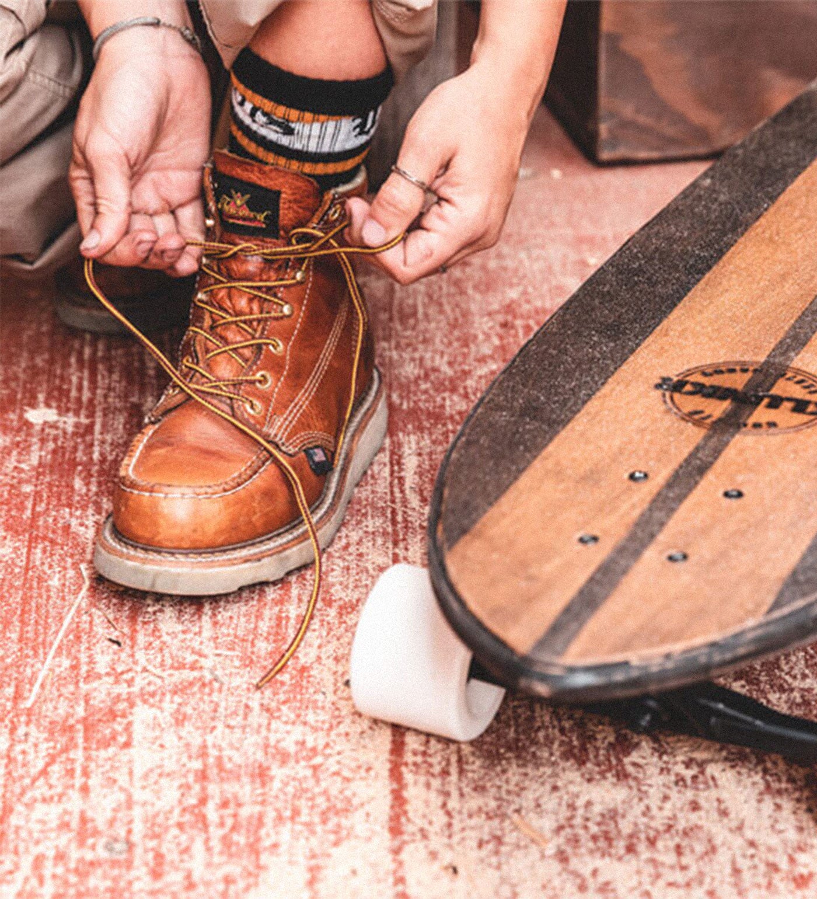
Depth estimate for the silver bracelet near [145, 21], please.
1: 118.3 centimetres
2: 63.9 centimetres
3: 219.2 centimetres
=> 1
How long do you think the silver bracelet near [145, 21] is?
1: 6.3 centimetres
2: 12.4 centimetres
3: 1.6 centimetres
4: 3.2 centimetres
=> 1
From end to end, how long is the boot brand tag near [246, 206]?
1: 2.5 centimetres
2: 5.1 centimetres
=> 2
